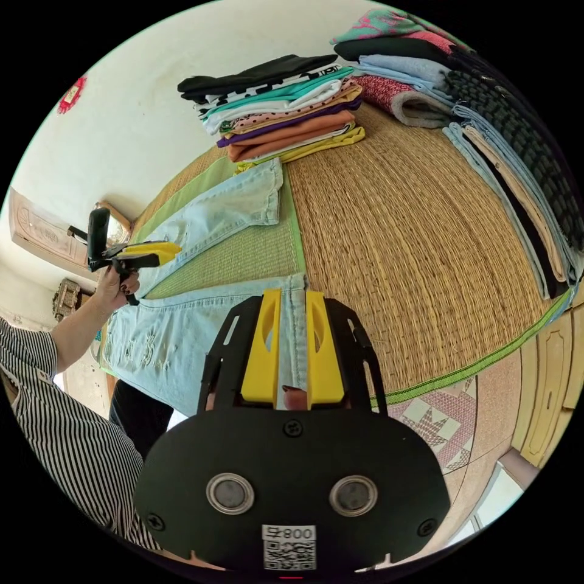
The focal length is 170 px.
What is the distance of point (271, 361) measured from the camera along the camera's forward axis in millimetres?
71

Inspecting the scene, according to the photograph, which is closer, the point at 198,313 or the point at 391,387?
the point at 391,387

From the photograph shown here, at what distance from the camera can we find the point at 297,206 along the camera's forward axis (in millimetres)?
280

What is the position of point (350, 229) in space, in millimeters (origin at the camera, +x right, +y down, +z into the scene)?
(81, -96, 227)

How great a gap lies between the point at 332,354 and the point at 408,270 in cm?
17.5

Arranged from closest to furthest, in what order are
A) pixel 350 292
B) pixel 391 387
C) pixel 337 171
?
1. pixel 391 387
2. pixel 350 292
3. pixel 337 171

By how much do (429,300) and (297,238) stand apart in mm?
204

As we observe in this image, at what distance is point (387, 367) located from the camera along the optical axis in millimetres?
162

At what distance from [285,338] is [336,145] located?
1.361ft

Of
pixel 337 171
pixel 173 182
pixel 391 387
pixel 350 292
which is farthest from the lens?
pixel 173 182

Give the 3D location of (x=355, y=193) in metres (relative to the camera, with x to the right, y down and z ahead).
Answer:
(0.101, -0.170, 0.241)

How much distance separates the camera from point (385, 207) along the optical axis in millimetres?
215

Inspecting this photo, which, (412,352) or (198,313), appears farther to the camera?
(198,313)

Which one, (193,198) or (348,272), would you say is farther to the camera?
(193,198)

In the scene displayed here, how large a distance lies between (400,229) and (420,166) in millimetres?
169

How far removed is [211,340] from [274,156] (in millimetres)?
418

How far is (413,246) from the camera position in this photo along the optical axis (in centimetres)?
18.7

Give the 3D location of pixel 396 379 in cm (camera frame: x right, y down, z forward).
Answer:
(11.2, 9.2, 15.4)

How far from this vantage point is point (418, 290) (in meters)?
0.172

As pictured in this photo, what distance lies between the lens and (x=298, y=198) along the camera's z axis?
0.933 ft

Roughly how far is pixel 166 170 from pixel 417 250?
1.152 metres

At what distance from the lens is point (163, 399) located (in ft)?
0.924

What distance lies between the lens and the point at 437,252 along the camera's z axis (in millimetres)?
171
